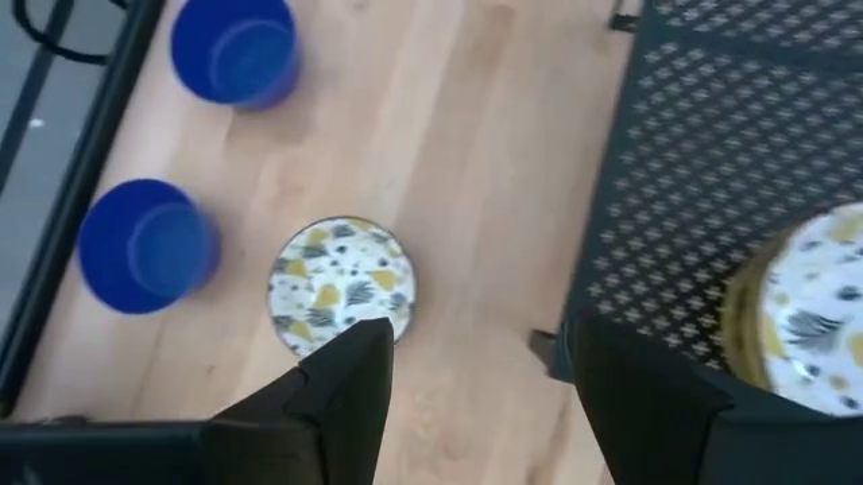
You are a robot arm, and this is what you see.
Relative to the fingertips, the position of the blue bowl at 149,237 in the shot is higher.
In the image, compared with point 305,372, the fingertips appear higher.
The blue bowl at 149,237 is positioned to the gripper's left.
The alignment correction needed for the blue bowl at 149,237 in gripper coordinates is 28.8 centimetres left and 7.9 centimetres down.
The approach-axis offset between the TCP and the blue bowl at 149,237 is 29.9 centimetres.
